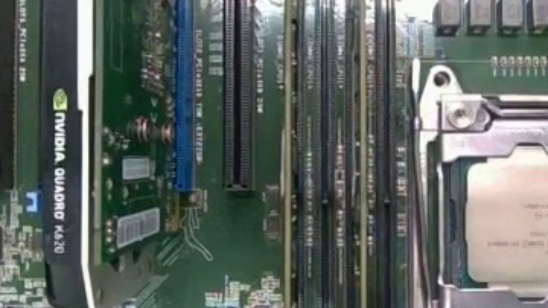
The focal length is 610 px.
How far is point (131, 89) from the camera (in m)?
0.15
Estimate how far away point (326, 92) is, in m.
0.20
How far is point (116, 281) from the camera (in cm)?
15.1
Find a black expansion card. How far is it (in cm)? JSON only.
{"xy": [70, 95], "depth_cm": 13.4}
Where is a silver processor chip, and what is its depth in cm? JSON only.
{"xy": [532, 217], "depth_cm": 19.5}
